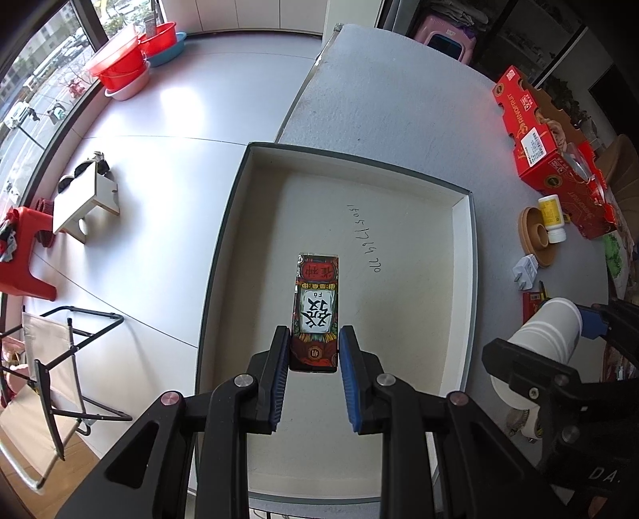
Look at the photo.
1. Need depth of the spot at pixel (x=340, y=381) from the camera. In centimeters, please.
It's roughly 17.8 cm from the lens.
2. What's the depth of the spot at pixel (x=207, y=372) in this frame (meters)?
I'd say 0.156 m.
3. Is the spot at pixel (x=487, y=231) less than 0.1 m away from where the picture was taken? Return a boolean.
false
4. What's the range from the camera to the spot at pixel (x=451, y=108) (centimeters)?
Estimated at 25.2 cm.
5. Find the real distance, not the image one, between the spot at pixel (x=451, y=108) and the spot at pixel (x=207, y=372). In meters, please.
~0.423 m
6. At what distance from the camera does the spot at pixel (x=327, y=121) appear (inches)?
Maybe 8.9 in.
